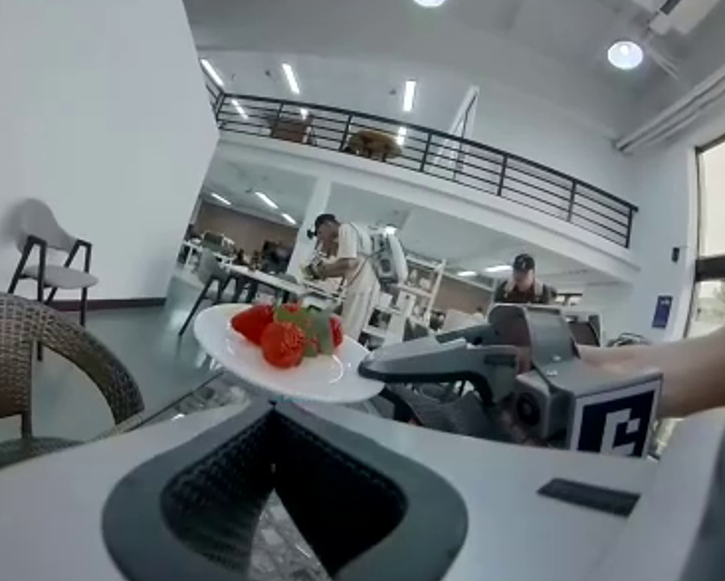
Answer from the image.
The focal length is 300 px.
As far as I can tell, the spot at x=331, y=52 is fifteen feet from the camera.
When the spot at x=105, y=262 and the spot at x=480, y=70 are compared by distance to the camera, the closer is the spot at x=105, y=262.
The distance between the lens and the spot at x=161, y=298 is nine feet.
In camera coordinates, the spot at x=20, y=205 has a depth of three feet.
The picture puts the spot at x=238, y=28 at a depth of fourteen feet.
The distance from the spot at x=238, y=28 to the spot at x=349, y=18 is seven feet.
